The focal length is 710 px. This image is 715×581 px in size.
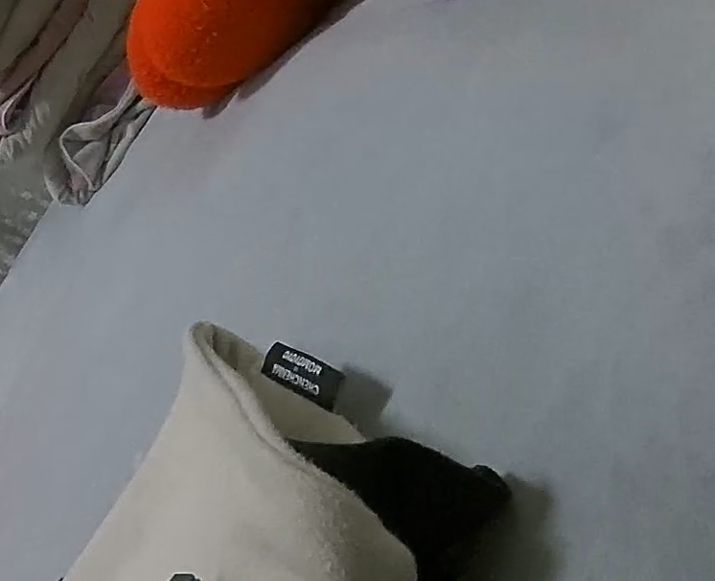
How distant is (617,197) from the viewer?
18.4 cm

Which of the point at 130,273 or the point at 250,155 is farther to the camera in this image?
the point at 130,273

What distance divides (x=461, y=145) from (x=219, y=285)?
0.515 ft

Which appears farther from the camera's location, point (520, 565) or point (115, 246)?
point (115, 246)

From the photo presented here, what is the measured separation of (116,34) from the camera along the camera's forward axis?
0.887 metres

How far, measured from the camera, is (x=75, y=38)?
33.99 inches

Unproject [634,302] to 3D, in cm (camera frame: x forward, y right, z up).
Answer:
(16.0, 6.5, -0.1)

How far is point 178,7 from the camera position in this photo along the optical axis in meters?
0.471

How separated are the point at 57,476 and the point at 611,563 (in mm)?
370

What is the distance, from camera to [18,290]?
3.345ft

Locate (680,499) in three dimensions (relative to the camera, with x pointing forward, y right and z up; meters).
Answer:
(0.123, 0.063, -0.037)

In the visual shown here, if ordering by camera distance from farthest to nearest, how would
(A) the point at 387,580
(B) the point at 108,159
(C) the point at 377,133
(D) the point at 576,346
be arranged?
(B) the point at 108,159 → (C) the point at 377,133 → (D) the point at 576,346 → (A) the point at 387,580

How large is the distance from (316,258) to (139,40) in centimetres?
36.6

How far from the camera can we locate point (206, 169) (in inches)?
20.30

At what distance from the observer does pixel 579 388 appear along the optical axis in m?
0.158

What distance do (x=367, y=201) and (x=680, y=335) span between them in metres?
0.164

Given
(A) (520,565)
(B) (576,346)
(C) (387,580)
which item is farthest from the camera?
(B) (576,346)

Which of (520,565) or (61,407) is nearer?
(520,565)

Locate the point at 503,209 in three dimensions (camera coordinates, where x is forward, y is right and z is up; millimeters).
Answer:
(218, 45, 26)

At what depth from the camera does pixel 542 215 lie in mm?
203

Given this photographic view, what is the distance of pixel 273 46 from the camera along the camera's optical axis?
502 mm

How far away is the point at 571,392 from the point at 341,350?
0.098 m

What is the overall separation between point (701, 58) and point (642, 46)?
2.8 centimetres
